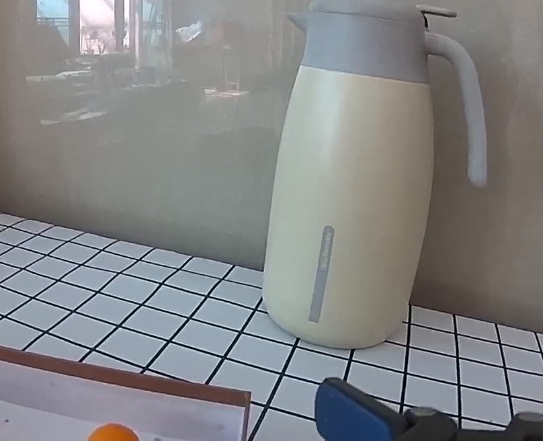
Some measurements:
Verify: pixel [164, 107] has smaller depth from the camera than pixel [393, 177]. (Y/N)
N

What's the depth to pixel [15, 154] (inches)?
approximately 24 inches

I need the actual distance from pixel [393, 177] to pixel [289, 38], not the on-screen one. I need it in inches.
approximately 8 inches

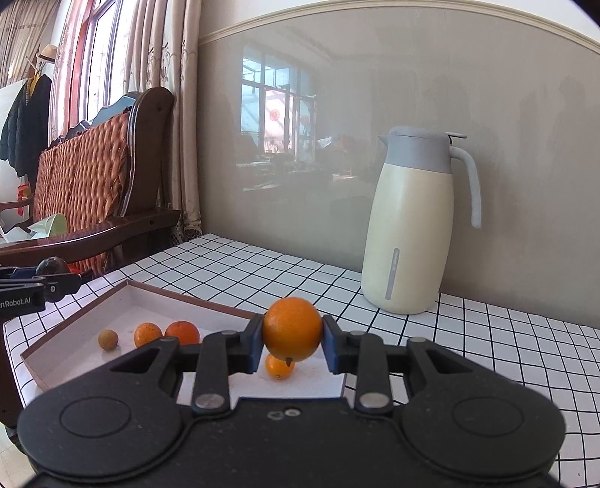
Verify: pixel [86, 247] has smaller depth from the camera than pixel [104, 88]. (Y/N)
Y

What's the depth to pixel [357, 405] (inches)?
approximately 2 inches

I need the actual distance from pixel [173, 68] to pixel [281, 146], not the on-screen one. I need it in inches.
approximately 16 inches

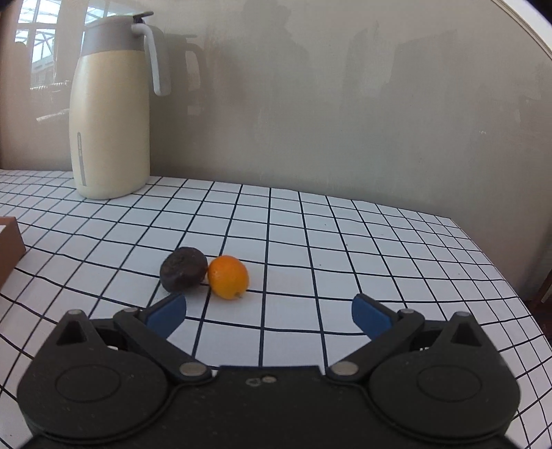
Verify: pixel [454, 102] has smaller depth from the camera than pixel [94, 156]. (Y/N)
N

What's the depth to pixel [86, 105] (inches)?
approximately 10 inches

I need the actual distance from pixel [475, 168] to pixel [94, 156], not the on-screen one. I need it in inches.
approximately 28 inches

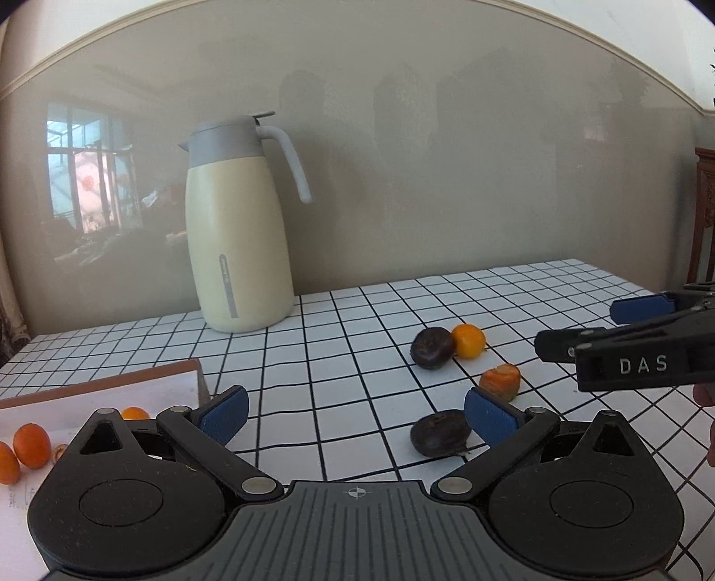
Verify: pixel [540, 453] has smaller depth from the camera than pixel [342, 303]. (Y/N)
Y

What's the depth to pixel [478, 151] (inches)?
approximately 21 inches

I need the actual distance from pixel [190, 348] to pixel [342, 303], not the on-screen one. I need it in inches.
approximately 9 inches

